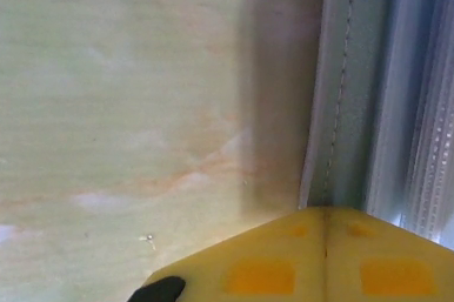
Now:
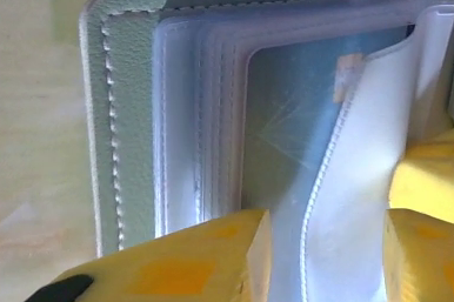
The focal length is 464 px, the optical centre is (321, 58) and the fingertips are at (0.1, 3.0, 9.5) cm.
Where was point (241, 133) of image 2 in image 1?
out of view
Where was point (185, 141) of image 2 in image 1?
[414, 71]
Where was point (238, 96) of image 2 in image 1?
out of view
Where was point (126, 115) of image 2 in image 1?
[359, 36]
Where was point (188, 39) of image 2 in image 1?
out of view
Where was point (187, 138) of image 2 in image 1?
[416, 67]
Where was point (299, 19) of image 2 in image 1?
out of view
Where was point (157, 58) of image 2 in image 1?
out of view
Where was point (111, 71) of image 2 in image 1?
out of view
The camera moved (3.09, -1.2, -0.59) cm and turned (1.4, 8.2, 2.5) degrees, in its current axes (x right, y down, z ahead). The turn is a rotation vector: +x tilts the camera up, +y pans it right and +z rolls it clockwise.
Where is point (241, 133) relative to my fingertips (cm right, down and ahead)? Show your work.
Same point in image 1: out of view, so can't triangulate
Depth by eye ≈ 9.1 cm
Right of the camera = (x − centre x) × depth / focal length = (241 − 321) × 9.1 / 464 = -1.6 cm
Down from the camera = (y − centre y) × depth / focal length = (133 − 58) × 9.1 / 464 = 1.5 cm
From the fingertips = (right, down, depth) − fingertips = (-1.6, 1.5, 9.1) − (0.1, 3.0, 9.5) = (-1.7, -1.5, -0.4) cm
Between the fingers? maybe
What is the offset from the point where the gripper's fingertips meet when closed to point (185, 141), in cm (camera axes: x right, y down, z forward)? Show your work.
Same point in image 1: (414, 71)
Lens distortion: small
Without the rotation = (414, 71) rotated by (-1.4, -8.2, -2.5) degrees = (347, 79)
Parallax in x = 347 − 185 = 162 px
Pixels from centre = 347 − 321 = 26 px
Depth = (focal length × move right − pixels from centre × move ahead) / parallax = (464 × 3.09 − 26 × (-0.59)) / 162 = (1433.76 − (-15.34)) / 162 = 1449.1 / 162 = 8.9 cm
Right of the camera = (x − centre x) × depth / focal length = (185 − 321) × 8.9 / 464 = -2.6 cm
Down from the camera = (y − centre y) × depth / focal length = (141 − 58) × 8.9 / 464 = 1.6 cm
From the fingertips = (right, down, depth) − fingertips = (-2.6, 1.6, 8.9) − (0.1, 3.0, 9.5) = (-2.7, -1.4, -0.6) cm
Between the fingers? maybe
